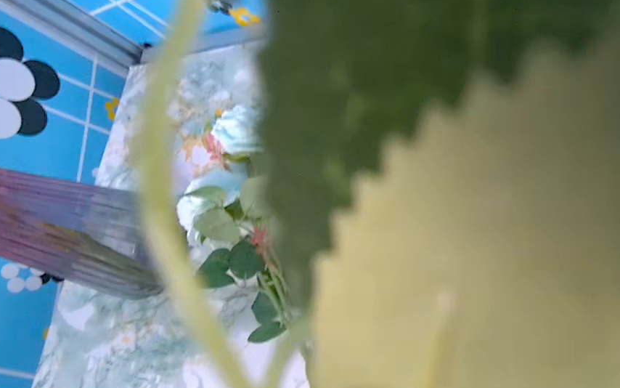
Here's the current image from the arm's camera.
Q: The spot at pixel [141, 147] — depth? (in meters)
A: 0.68 meters
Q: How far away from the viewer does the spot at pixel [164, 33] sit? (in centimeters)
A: 78 centimeters
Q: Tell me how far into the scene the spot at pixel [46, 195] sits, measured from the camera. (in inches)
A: 20 inches
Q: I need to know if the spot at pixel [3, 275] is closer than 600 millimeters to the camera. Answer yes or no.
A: no
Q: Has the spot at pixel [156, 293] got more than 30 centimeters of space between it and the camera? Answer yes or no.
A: yes
